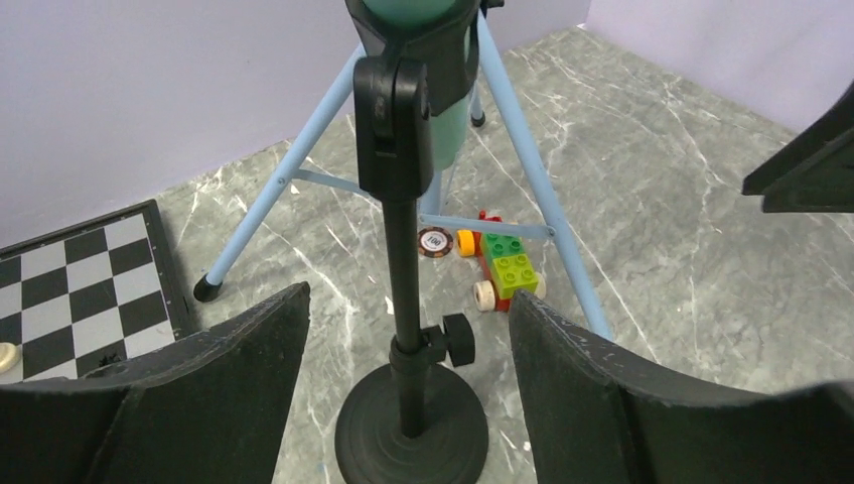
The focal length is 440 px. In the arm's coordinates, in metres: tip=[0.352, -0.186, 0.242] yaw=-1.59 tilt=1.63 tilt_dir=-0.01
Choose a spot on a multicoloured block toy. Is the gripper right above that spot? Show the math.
Multicoloured block toy: pixel (511, 274)
Spot straight below the gripper: (415, 469)
Error right in the picture ≈ 0.078 m
Error up in the picture ≈ 0.145 m
Picture right, in the arm's axes = (cos(yaw), sin(yaw)) = (cos(-1.59), sin(-1.59)) = (-0.019, -1.000)
Picture up, in the arm's axes = (-sin(yaw), cos(yaw)) = (1.000, -0.019)
Move = error right × picture right + error up × picture up = 0.078 × (-0.019, -1.000) + 0.145 × (1.000, -0.019) = (0.144, -0.081) m
Goal = tip + move = (0.352, -0.186) + (0.144, -0.081) = (0.496, -0.267) m
Distance to move = √(0.144² + (-0.081)²) = 0.165 m
Lined up (within 0.02 m)? 0.165 ≥ 0.02, so no
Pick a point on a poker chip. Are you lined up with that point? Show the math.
Poker chip: pixel (434, 237)
Spot straight below the gripper: (415, 469)
Error right in the picture ≈ 0.014 m
Error up in the picture ≈ 0.224 m
Picture right, in the arm's axes = (cos(yaw), sin(yaw)) = (cos(-1.59), sin(-1.59)) = (-0.019, -1.000)
Picture up, in the arm's axes = (-sin(yaw), cos(yaw)) = (1.000, -0.019)
Move = error right × picture right + error up × picture up = 0.014 × (-0.019, -1.000) + 0.224 × (1.000, -0.019) = (0.224, -0.018) m
Goal = tip + move = (0.352, -0.186) + (0.224, -0.018) = (0.576, -0.204) m
Distance to move = √(0.224² + (-0.018)²) = 0.225 m
Lined up (within 0.02 m)? 0.225 ≥ 0.02, so no
